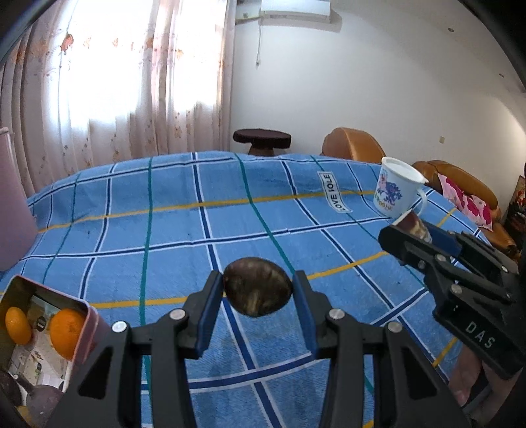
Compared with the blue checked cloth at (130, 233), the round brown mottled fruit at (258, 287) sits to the right in the photo.
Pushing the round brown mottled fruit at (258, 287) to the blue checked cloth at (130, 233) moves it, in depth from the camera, farther
